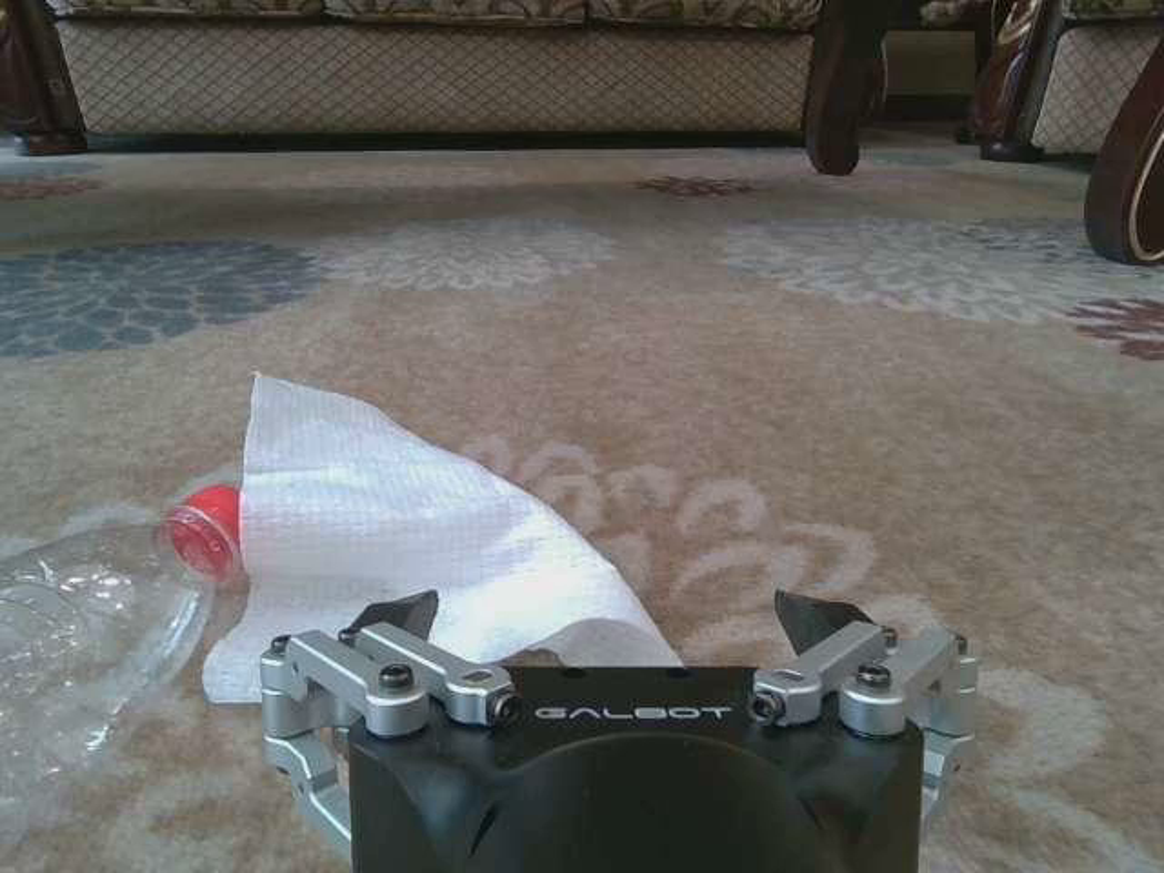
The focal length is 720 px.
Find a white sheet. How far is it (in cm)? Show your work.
Position in the image: (402, 535)
Edge pixels: (242, 539), (644, 609)
Apparent span = sqrt((644 - 242)^2 + (609 - 539)^2) = 408 px
Real span: about 14.8 cm
Depth = focal length * real span / apparent span = 720 * 14.8 / 408 = 26.1 cm
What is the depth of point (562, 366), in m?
0.482
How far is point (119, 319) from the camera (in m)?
0.570
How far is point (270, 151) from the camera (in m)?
1.639
